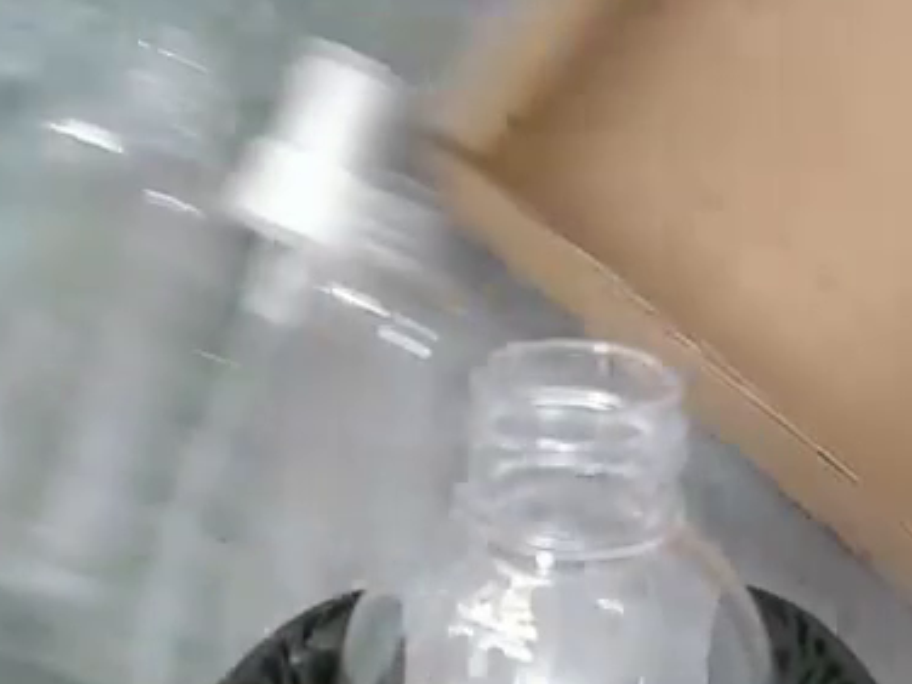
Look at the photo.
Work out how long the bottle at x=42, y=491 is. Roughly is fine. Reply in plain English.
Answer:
Looks like 123 millimeters.
